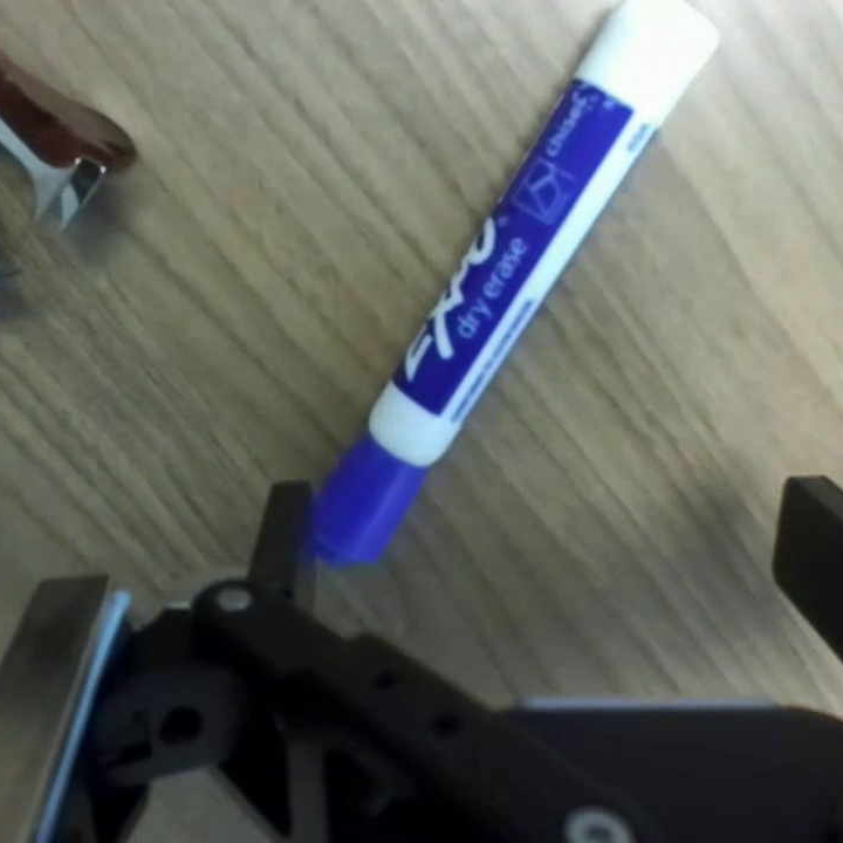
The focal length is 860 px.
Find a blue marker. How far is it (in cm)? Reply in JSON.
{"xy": [659, 39], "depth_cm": 15.2}
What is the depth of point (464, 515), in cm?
19.5
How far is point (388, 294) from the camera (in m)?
0.182
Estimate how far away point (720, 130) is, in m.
0.167
